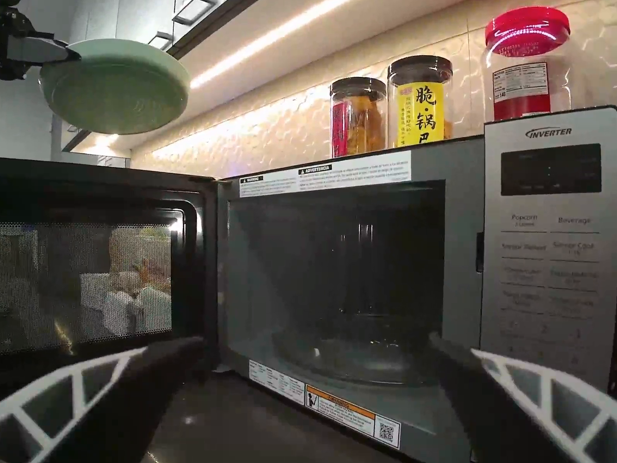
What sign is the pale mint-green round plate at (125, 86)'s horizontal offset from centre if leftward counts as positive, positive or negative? positive
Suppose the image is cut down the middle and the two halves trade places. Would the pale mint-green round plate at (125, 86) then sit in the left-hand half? no
